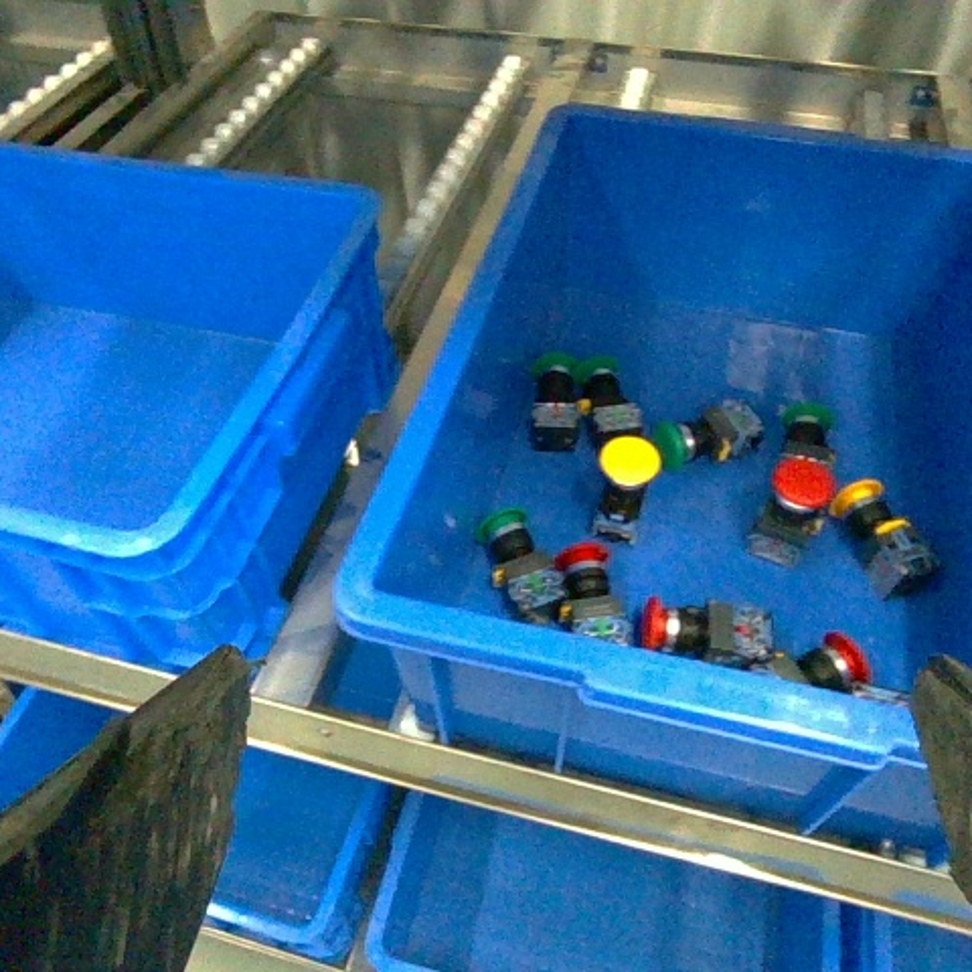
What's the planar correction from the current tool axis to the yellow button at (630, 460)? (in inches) right 3.1 inches, down 6.9 inches
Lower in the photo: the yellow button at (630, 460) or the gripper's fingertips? the gripper's fingertips
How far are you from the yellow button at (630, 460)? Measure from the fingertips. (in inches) 17.1 inches
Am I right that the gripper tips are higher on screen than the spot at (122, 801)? yes
